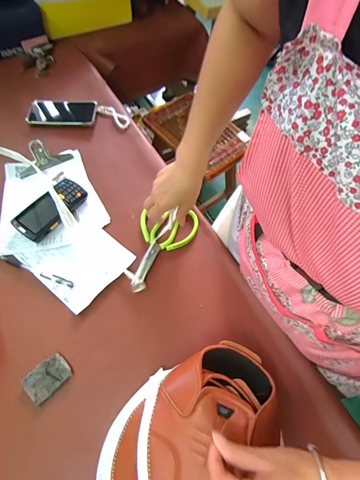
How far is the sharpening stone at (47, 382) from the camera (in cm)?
47.0
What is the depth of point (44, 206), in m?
0.581
